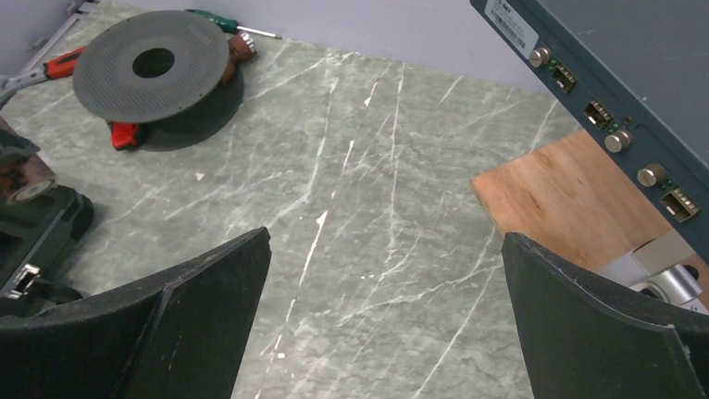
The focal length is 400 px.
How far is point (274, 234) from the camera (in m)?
0.498
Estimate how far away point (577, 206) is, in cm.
51.3
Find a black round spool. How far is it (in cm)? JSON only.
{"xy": [151, 65], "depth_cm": 54.9}
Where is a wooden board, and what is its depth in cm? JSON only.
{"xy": [560, 196], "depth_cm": 51.9}
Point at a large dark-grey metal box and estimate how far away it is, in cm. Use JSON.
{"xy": [665, 36], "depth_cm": 22.2}
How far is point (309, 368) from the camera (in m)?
0.431
